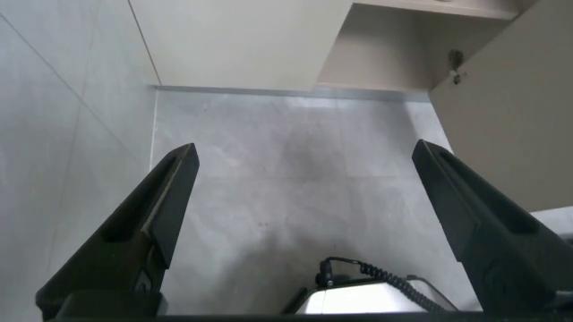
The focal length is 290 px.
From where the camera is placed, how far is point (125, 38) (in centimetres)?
57.7

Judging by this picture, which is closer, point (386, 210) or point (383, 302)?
point (383, 302)

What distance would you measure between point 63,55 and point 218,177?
501 millimetres

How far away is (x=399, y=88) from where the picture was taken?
2.886ft

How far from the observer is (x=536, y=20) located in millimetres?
598

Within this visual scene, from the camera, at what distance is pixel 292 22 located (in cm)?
57.7

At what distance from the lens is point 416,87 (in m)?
0.887

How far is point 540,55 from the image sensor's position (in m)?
0.601

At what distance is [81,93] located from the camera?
415 millimetres

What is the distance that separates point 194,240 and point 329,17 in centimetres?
61.2

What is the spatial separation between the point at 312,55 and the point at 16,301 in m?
0.651

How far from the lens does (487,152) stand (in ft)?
2.455

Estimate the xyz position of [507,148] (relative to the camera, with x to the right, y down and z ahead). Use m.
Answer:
(0.532, -0.039, 0.697)

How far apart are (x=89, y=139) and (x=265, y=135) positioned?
0.503 m

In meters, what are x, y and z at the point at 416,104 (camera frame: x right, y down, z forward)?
(0.465, -0.214, 1.035)

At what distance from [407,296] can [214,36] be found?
2.093ft

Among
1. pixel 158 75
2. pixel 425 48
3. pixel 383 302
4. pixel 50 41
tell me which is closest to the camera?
pixel 50 41

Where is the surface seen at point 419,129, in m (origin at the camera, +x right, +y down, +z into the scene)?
(0.459, -0.121, 1.002)

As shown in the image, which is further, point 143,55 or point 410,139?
point 410,139

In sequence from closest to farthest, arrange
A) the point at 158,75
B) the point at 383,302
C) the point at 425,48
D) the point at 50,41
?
the point at 50,41, the point at 383,302, the point at 158,75, the point at 425,48

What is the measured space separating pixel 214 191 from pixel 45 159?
1.585ft

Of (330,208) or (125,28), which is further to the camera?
(330,208)

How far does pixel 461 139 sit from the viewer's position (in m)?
0.815
